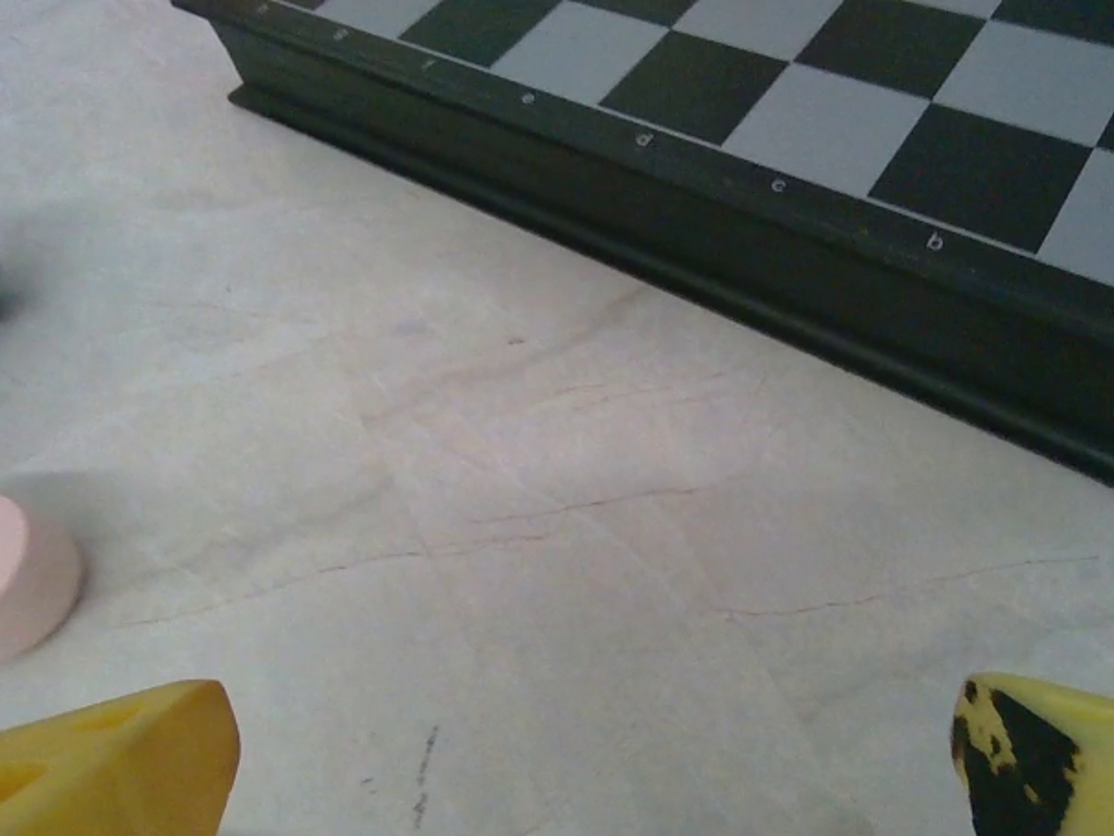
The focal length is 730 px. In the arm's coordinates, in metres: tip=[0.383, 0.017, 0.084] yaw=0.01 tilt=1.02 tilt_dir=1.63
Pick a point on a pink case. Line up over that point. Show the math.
Pink case: pixel (30, 575)
Spot straight below the gripper: (622, 787)
Error right in the picture ~ -0.139 m
Error up in the picture ~ 0.046 m
Picture right, in the arm's axes = (cos(yaw), sin(yaw)) = (cos(0.01), sin(0.01)) = (1.000, 0.010)
Picture up, in the arm's axes = (-sin(yaw), cos(yaw)) = (-0.010, 1.000)
Move = error right * picture right + error up * picture up = -0.139 * (1.000, 0.010) + 0.046 * (-0.010, 1.000) = (-0.139, 0.045) m
Target = tip + move = (0.383, 0.017) + (-0.139, 0.045) = (0.244, 0.062) m
Distance to move = sqrt((-0.139)**2 + 0.045**2) = 0.146 m
Already lined up (within 0.02 m)? 0.146 >= 0.02, so no
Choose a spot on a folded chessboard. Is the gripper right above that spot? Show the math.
Folded chessboard: pixel (831, 166)
Spot straight below the gripper: (622, 787)
Error right in the picture ~ 0.060 m
Error up in the picture ~ 0.133 m
Picture right, in the arm's axes = (cos(yaw), sin(yaw)) = (cos(0.01), sin(0.01)) = (1.000, 0.010)
Picture up, in the arm's axes = (-sin(yaw), cos(yaw)) = (-0.010, 1.000)
Move = error right * picture right + error up * picture up = 0.060 * (1.000, 0.010) + 0.133 * (-0.010, 1.000) = (0.059, 0.134) m
Target = tip + move = (0.383, 0.017) + (0.059, 0.134) = (0.442, 0.151) m
Distance to move = sqrt(0.059**2 + 0.134**2) = 0.146 m
Lined up (within 0.02 m)? 0.146 >= 0.02, so no
